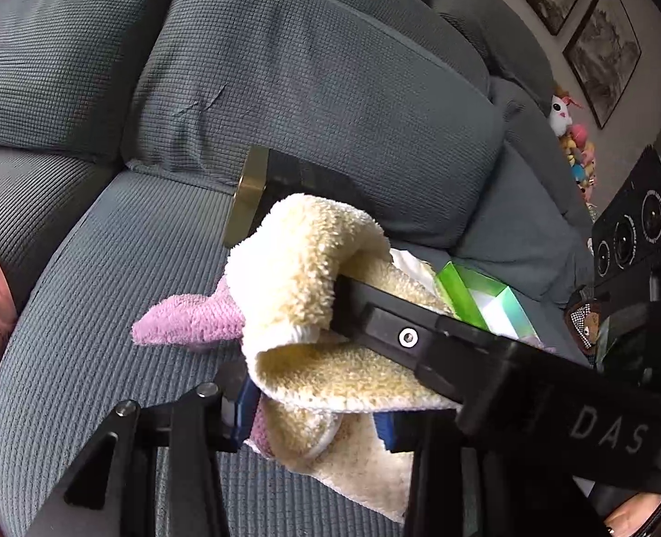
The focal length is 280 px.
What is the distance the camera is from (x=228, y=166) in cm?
35.5

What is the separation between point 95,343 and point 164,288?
8.6 cm

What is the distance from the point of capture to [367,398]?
0.074 meters

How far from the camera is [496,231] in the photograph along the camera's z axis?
623 millimetres

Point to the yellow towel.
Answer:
(301, 259)

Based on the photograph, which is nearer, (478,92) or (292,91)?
(292,91)

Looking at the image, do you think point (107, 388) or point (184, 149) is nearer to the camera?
point (107, 388)

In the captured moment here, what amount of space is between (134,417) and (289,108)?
373 millimetres

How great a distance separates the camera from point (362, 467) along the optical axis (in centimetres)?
10.1

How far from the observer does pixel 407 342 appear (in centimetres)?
7.2

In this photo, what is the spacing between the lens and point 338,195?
0.313 metres

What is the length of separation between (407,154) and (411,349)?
39.9 cm

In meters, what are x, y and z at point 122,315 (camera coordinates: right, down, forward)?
(-0.171, 0.040, 0.186)

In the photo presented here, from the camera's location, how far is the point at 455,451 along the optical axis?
5.4cm

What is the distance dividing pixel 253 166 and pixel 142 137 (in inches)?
7.99

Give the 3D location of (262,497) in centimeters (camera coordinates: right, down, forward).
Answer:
(-4.4, 15.6, 14.1)

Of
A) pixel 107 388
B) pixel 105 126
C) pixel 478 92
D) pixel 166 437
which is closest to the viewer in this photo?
pixel 166 437

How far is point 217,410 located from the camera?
0.073m
